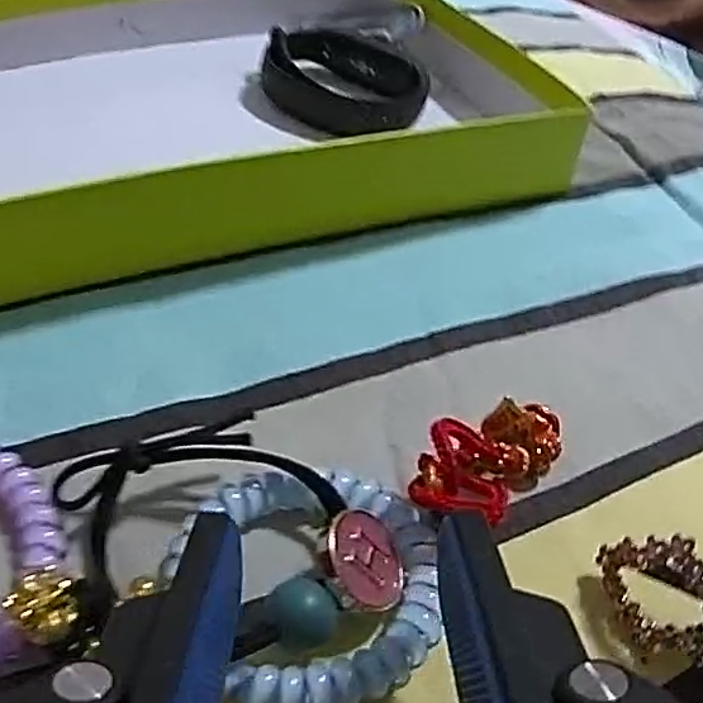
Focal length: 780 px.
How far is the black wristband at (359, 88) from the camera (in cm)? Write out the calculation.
Actual size ~ 6.0 cm
Edges: (262, 58), (422, 109)
Size in pixels = sqrt((422 - 262)**2 + (109 - 58)**2) = 168 px
Distance from the camera = focal length * actual size / size in pixels = 780 * 6.0 / 168 = 27.9 cm
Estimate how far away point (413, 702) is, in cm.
13.0
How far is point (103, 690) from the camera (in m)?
0.074
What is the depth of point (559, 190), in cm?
25.8
